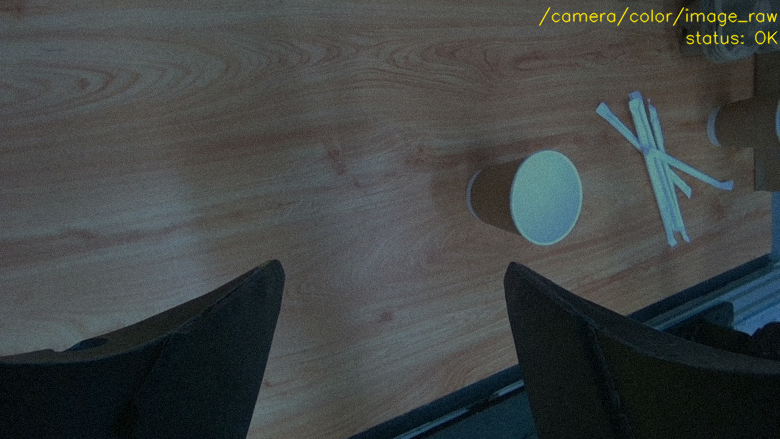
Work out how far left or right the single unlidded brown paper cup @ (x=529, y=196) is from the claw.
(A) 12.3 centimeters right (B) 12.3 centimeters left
A
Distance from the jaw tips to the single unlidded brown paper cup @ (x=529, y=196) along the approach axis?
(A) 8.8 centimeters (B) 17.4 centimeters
B
